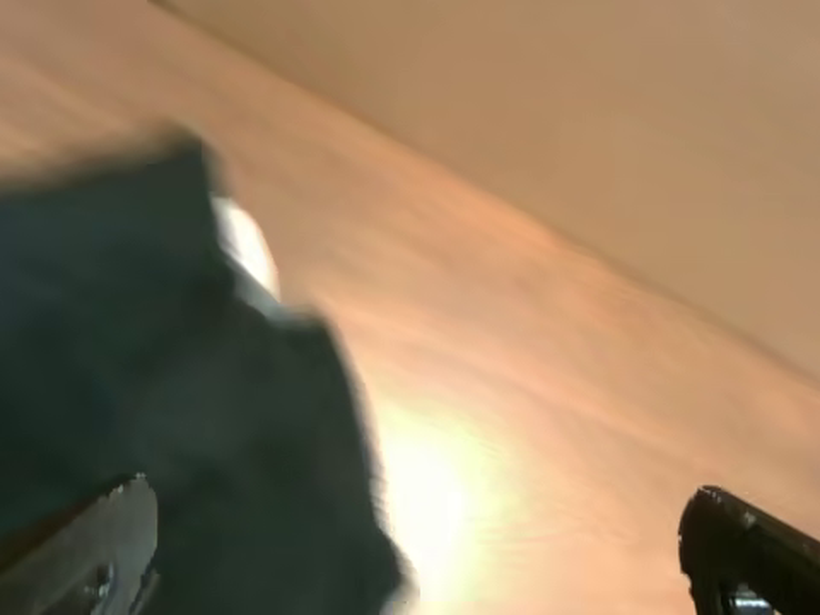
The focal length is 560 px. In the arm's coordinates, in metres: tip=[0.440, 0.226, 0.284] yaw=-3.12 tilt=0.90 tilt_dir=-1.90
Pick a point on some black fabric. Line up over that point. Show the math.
Black fabric: pixel (81, 366)
Spot straight below the gripper: (234, 515)
Gap right in the image ≈ -0.100 m
Gap up in the image ≈ 0.083 m
Image right, in the arm's axes = (cos(yaw), sin(yaw)) = (cos(-3.12), sin(-3.12)) = (-1.000, -0.022)
Image up, in the arm's axes = (-sin(yaw), cos(yaw)) = (0.022, -1.000)
Move = gap right × image right + gap up × image up = -0.100 × (-1.000, -0.022) + 0.083 × (0.022, -1.000) = (0.102, -0.081) m
New position = tip + move = (0.440, 0.226) + (0.102, -0.081) = (0.542, 0.145) m
Length of the move = √(0.102² + (-0.081)²) = 0.130 m
Lined up before the move (within 0.02 m)? 0.130 ≥ 0.02, so no
